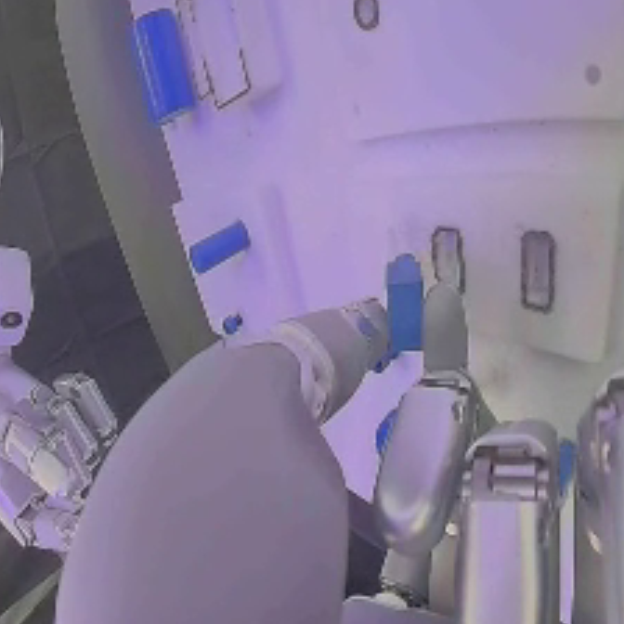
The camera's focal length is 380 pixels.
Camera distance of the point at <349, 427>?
About 27.2 cm.
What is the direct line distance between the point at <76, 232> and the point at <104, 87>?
About 70.2 cm.
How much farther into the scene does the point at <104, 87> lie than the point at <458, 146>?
About 29.0 cm.
